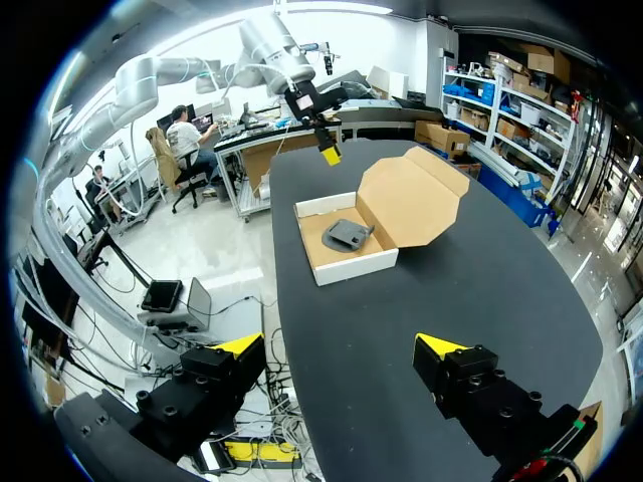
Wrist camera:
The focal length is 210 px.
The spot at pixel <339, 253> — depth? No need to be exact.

0.40 m.

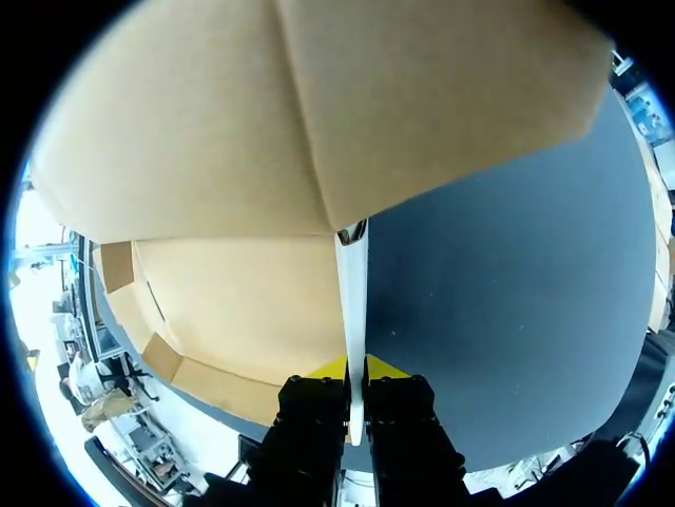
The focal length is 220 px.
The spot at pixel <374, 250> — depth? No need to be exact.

0.15 m.

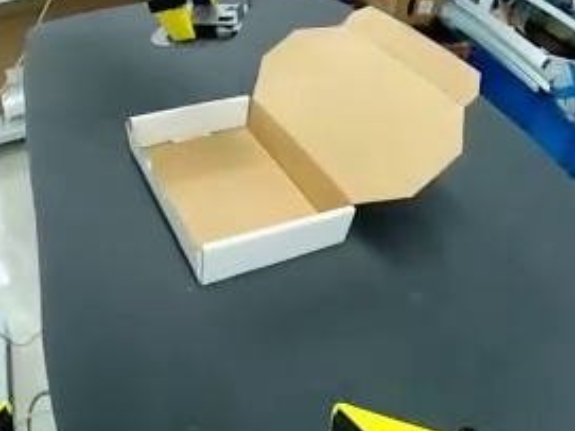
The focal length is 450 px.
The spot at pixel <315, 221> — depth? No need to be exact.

0.37 m.

